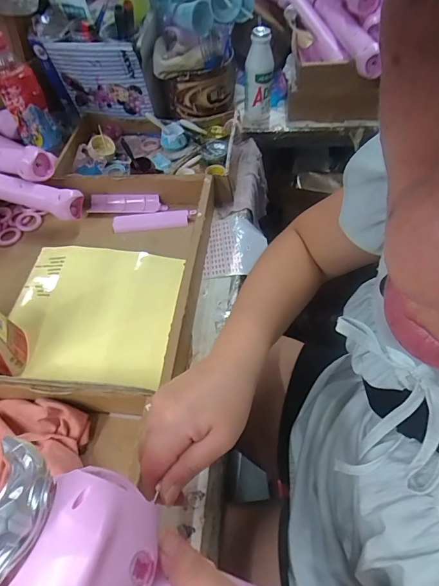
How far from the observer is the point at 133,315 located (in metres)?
0.47

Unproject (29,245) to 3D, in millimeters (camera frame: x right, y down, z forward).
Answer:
(-287, -72, 574)

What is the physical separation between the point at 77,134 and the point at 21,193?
0.634 feet

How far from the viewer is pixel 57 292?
495 millimetres

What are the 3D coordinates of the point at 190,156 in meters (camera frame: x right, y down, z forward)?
(-0.051, -0.242, 0.673)

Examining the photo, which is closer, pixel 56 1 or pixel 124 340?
pixel 124 340

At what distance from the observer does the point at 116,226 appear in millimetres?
579

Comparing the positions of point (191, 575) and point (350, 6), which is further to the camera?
point (350, 6)

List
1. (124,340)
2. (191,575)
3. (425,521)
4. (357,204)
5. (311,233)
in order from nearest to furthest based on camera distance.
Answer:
(191,575) → (425,521) → (357,204) → (311,233) → (124,340)

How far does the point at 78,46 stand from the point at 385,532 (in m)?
0.73

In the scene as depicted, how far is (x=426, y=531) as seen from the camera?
0.23 metres

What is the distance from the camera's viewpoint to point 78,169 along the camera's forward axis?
65.1 cm

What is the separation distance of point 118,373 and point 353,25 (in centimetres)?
67.2

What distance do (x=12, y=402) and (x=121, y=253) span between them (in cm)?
22.8

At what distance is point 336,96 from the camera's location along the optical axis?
0.69 meters

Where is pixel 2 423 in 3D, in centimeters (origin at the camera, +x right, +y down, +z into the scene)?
(-21.9, 13.2, 38.5)

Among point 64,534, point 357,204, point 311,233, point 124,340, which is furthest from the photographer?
point 124,340

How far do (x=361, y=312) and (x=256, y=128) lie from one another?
536 millimetres

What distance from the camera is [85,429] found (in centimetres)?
38.2

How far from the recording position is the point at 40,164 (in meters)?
0.55

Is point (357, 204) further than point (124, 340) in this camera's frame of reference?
No

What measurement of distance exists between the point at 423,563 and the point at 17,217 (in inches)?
25.68

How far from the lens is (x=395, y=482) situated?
264 mm
